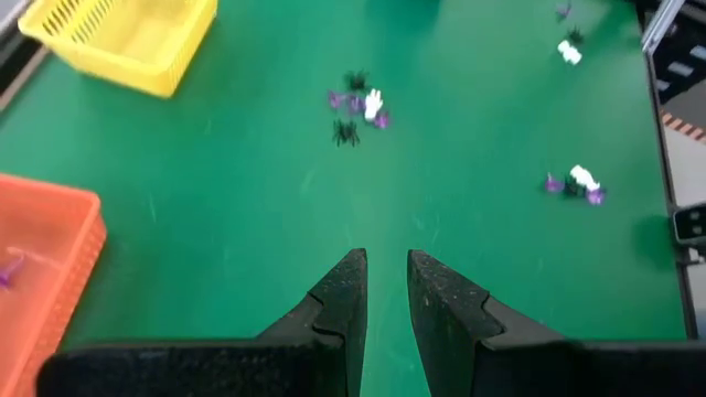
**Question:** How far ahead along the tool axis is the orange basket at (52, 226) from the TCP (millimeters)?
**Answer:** 161 mm along the approach axis.

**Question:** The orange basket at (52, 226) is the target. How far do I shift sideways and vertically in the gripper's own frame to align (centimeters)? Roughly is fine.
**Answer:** You'd move 25 cm left and 6 cm down.

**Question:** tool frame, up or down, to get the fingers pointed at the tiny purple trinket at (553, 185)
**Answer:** Move down.

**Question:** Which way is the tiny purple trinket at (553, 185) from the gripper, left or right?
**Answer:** Looks like right.

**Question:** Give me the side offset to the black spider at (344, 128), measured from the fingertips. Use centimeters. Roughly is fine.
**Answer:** Something like 2 cm left.

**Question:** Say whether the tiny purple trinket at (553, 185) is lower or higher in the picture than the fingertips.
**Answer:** The tiny purple trinket at (553, 185) is higher in the picture.

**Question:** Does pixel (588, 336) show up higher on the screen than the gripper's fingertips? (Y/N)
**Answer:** N.

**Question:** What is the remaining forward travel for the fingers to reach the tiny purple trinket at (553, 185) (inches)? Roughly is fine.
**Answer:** 12 in from the fingertips.

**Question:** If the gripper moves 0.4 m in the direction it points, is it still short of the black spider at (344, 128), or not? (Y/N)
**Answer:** N

